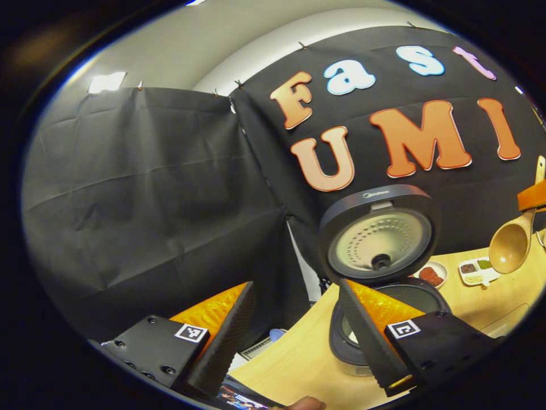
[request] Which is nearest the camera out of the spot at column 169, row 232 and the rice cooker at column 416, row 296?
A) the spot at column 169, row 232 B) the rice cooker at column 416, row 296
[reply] B
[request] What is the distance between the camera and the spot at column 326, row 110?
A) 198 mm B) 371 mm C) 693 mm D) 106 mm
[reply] C
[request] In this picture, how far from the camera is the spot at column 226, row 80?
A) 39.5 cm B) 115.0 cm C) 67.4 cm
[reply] B
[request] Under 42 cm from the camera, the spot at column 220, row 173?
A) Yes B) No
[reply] B
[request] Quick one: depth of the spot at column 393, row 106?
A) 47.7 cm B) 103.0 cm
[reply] A
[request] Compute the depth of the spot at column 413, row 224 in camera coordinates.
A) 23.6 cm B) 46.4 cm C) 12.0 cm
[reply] A
